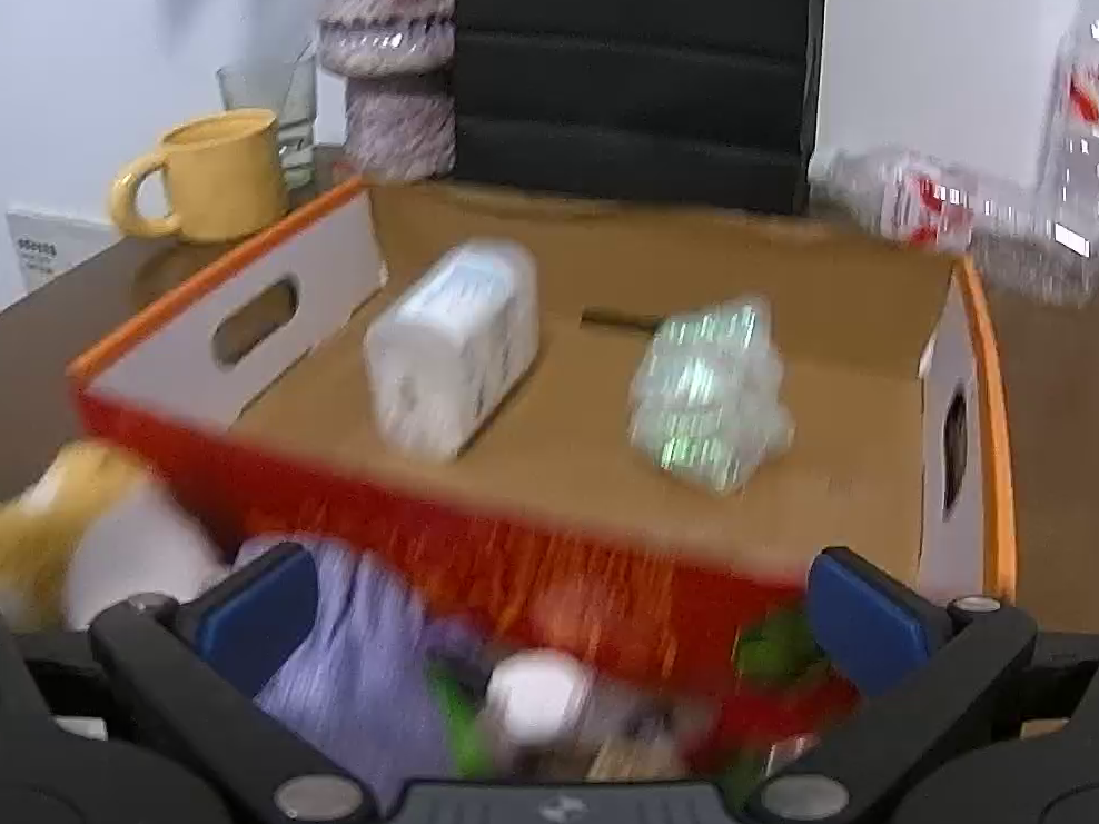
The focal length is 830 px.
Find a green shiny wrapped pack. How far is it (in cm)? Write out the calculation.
Pixel: (704, 393)
Edges: (690, 312), (721, 492)
Span in pixels = √((721 - 690)² + (492 - 312)²) = 183 px
Actual span ≈ 7.3 cm
Distance = focal length × actual span / span in pixels = 830 × 7.3 / 183 = 33.1 cm
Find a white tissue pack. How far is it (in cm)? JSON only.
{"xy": [454, 359], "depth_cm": 32.4}
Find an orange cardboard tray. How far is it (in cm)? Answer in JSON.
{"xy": [993, 404], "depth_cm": 25.5}
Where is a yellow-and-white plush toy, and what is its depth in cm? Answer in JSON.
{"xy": [53, 543], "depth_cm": 23.2}
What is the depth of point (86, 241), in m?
1.08
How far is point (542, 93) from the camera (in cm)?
56.1
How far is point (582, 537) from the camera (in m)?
0.21
